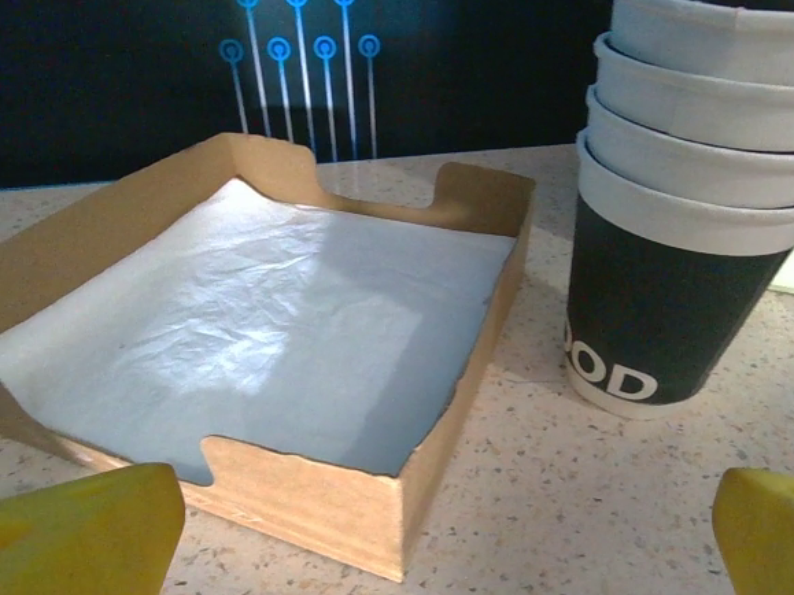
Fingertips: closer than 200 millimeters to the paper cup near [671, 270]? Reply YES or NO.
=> YES
